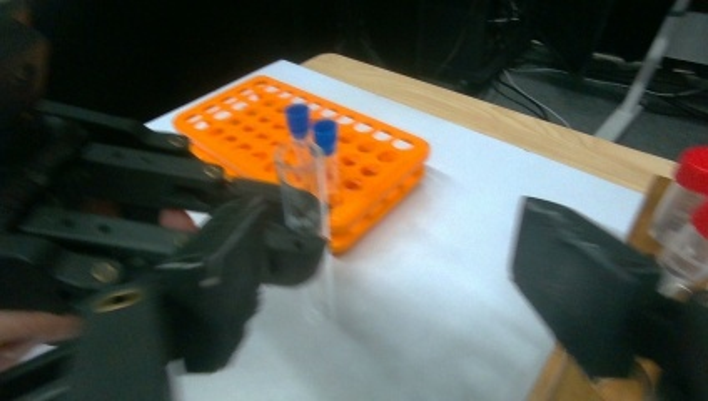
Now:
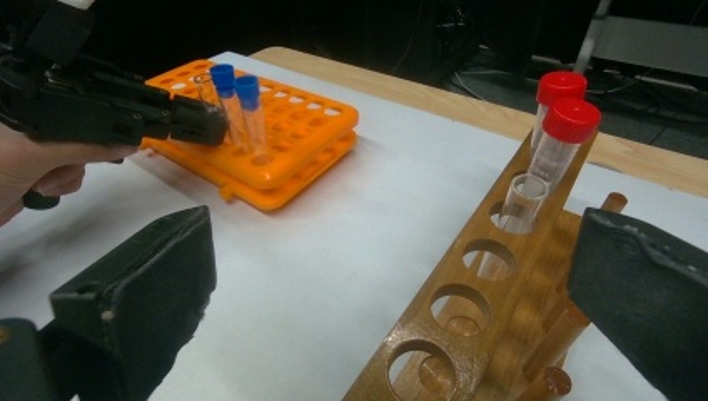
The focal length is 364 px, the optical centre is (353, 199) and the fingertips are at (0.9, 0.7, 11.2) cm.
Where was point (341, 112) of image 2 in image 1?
[412, 145]
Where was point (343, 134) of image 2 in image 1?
[413, 169]
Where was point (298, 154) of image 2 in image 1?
[370, 195]
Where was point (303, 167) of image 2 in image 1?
[373, 207]
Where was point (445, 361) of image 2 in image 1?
out of view
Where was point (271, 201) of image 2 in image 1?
[339, 242]
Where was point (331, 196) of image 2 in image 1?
[399, 236]
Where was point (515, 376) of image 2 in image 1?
out of view
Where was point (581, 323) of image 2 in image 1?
out of view
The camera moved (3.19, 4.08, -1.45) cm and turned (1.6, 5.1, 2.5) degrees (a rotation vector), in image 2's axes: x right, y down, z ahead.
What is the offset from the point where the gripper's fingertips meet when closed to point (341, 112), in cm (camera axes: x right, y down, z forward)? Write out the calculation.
Match in image 1: (412, 145)
Lens distortion: small
Corrected for the turn = (412, 145) rotated by (-1.6, -5.1, -2.5) degrees = (377, 154)
Disparity in y = 154 - 112 = 42 px
Pixels from centre = 154 - 199 = -45 px
Depth = (focal length * move down - pixels from centre * move ahead) / disparity = (364 * 4.08 - (-45) * (-1.45)) / 42 = (1485.12 - 65.25) / 42 = 1419.87 / 42 = 33.8 cm
Right of the camera = (x - centre x) * depth / focal length = (341 - 353) * 33.8 / 364 = -1.1 cm
Down from the camera = (y - centre y) * depth / focal length = (112 - 199) * 33.8 / 364 = -8.1 cm
Offset = (right, down, depth) - fingertips = (-1.1, -8.1, 33.8) - (0.9, 0.7, 11.2) = (-2.0, -8.8, 22.6) cm
Is that point where the fingertips would close? no
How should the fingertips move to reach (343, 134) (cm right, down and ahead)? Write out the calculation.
Match in image 1: (413, 169)
Lens distortion: small
Corrected for the turn = (413, 169) rotated by (-1.6, -5.1, -2.5) degrees = (379, 178)
Disparity in y = 178 - 134 = 44 px
Pixels from centre = 178 - 199 = -21 px
Depth = (focal length * move down - pixels from centre * move ahead) / disparity = (364 * 4.08 - (-21) * (-1.45)) / 44 = (1485.12 - 30.45) / 44 = 1454.67 / 44 = 33.1 cm
Right of the camera = (x - centre x) * depth / focal length = (343 - 353) * 33.1 / 364 = -0.9 cm
Down from the camera = (y - centre y) * depth / focal length = (134 - 199) * 33.1 / 364 = -5.9 cm
Offset = (right, down, depth) - fingertips = (-0.9, -5.9, 33.1) - (0.9, 0.7, 11.2) = (-1.8, -6.6, 21.9) cm
Is that point where the fingertips would close? no
